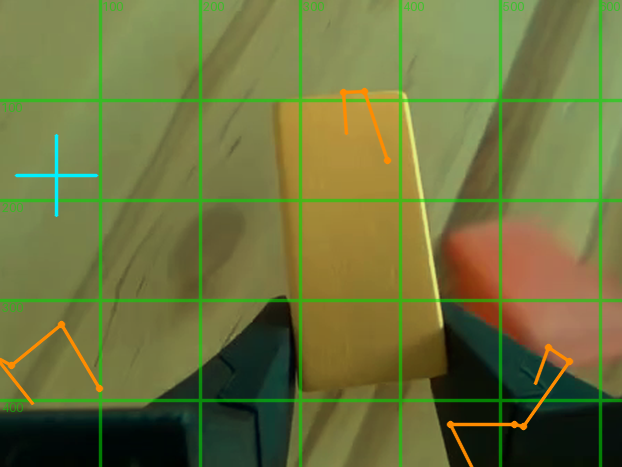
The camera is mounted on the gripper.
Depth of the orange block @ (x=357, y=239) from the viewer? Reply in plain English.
87 millimetres.

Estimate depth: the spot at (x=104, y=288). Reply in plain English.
I'd say 137 millimetres.

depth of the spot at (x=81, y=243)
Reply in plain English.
The depth is 140 millimetres.

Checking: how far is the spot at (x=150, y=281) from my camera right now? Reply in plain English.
The depth is 138 millimetres.

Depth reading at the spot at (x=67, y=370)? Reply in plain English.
Roughly 130 millimetres from the viewpoint.

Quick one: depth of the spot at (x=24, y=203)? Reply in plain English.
143 millimetres, roughly.

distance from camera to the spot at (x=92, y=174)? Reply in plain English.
Its depth is about 146 millimetres.

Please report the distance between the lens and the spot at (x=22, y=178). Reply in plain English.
Its depth is about 145 millimetres.

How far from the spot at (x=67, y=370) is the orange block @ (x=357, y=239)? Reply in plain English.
Best guess: 99 millimetres.

